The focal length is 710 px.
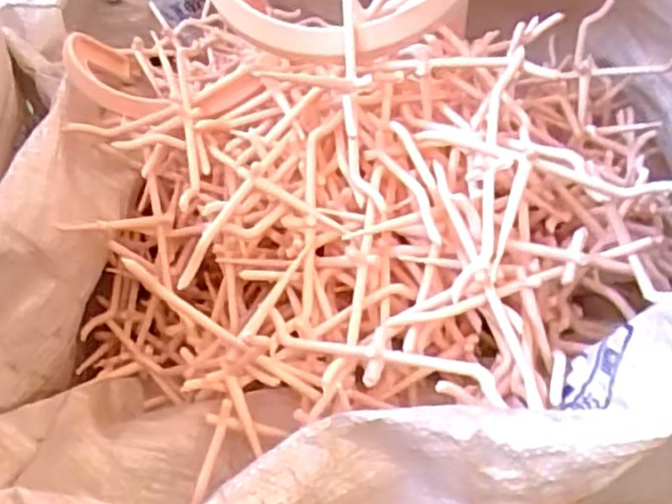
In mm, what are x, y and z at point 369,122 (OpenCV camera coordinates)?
(20, -80, 433)

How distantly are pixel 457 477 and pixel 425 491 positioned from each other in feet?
0.075

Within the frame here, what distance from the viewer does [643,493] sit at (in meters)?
0.563

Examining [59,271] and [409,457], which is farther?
[59,271]

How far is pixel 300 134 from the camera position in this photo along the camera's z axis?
0.431 m

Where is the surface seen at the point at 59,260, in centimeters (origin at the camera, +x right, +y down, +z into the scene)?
(-16.9, 0.5, 42.4)

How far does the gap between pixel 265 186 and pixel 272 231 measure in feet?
0.128

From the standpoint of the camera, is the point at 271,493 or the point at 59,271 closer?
the point at 271,493

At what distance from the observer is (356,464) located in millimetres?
311

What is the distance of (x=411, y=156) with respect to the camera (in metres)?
0.420

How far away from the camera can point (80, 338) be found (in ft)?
1.722

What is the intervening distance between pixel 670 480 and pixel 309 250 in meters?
0.351

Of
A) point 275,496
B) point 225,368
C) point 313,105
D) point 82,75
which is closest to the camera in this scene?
point 275,496

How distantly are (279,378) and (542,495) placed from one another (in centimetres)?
15.4

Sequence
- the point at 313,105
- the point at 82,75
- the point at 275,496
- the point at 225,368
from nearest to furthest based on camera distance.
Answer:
the point at 275,496 < the point at 225,368 < the point at 313,105 < the point at 82,75

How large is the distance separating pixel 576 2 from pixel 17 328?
437 mm

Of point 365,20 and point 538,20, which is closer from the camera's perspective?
point 365,20

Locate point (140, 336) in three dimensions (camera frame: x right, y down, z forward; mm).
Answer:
(-152, 65, 542)

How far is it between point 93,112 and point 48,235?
0.401 ft

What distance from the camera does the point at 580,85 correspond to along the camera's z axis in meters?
0.516

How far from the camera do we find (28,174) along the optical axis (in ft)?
1.380

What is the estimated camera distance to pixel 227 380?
39.9 cm

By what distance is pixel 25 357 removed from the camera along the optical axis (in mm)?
428
